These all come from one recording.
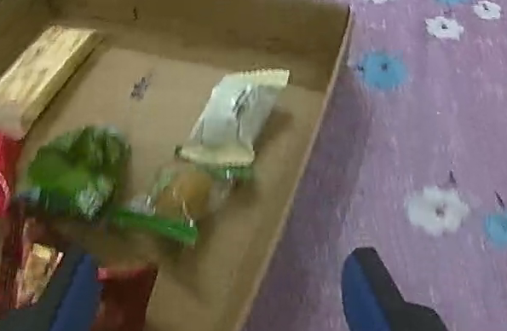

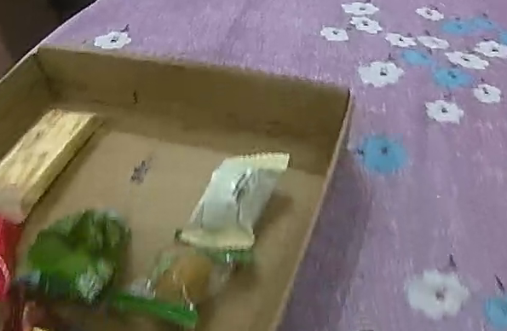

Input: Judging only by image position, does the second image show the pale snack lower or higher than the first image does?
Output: lower
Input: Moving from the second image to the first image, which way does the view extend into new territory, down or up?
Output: down
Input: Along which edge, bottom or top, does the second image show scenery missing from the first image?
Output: top
